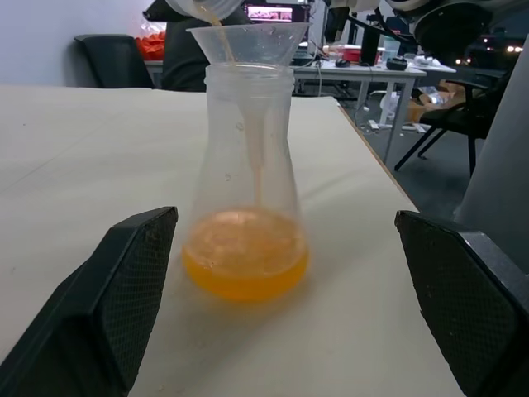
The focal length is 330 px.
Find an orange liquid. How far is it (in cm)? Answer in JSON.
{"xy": [270, 262], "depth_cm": 20.5}
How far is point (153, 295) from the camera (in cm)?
8.0
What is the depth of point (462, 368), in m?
0.071
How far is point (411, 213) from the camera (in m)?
0.097
